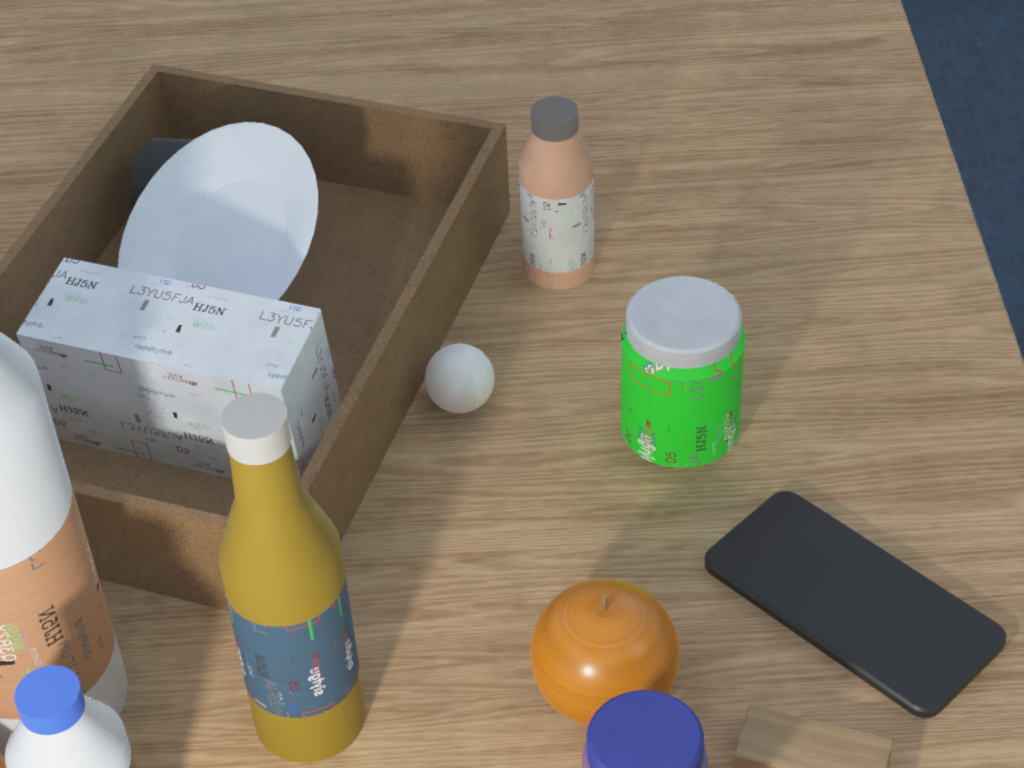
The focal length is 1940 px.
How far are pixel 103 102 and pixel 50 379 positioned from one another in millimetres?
370

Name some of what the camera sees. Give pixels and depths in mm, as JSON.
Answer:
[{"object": "plate", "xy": [227, 213], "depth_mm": 1243}, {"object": "phone", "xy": [856, 603], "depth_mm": 1075}]

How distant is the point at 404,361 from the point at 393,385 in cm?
1.9

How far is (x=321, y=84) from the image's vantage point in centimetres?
145.6

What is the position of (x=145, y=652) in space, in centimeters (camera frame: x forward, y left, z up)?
(108.0, 20.4, -14.9)

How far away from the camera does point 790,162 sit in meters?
1.369

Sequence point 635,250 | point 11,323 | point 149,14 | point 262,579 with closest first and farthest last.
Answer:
point 262,579 → point 11,323 → point 635,250 → point 149,14

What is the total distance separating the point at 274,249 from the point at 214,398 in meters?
0.142

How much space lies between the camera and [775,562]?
1.098 metres

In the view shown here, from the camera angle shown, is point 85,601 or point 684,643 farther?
point 684,643

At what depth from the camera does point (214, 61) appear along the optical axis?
1483 mm

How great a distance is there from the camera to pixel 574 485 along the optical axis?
1.157 metres

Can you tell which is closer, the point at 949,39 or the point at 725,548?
the point at 725,548

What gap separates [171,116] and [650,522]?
0.484 metres

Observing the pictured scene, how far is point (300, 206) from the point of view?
120.2 centimetres

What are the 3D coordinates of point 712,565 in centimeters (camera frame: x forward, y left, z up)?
(109.8, -11.4, -10.3)

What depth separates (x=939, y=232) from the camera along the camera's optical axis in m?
1.309

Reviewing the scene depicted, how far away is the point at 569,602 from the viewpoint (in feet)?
3.299
